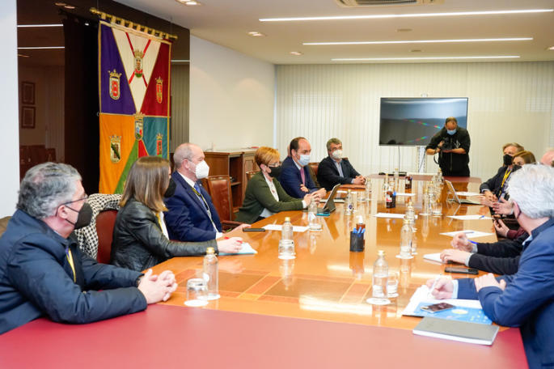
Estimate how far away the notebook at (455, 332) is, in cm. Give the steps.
Edge pixels: (416, 325), (496, 336)
Real size ≈ 27.2 cm
Size in pixels = √((496 - 416)² + (336 - 325)²) = 81 px
Focal length ≈ 560 px
Depth = focal length × real size / size in pixels = 560 × 27.2 / 81 = 188.0 cm
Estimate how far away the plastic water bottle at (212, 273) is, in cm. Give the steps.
Edge pixels: (209, 247), (211, 300)
Real size ≈ 22.4 cm
Size in pixels = √((211 - 209)² + (300 - 247)²) = 53 px
Depth = focal length × real size / size in pixels = 560 × 22.4 / 53 = 236.7 cm
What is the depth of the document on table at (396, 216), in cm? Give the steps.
Edge pixels: (374, 215), (418, 217)
Real size ≈ 36.1 cm
Size in pixels = √((418 - 374)² + (217 - 215)²) = 44 px
Depth = focal length × real size / size in pixels = 560 × 36.1 / 44 = 459.5 cm
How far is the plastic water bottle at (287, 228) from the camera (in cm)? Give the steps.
Edge pixels: (287, 216), (287, 240)
Real size ≈ 13.4 cm
Size in pixels = 240 - 216 = 24 px
Depth = focal length × real size / size in pixels = 560 × 13.4 / 24 = 312.7 cm
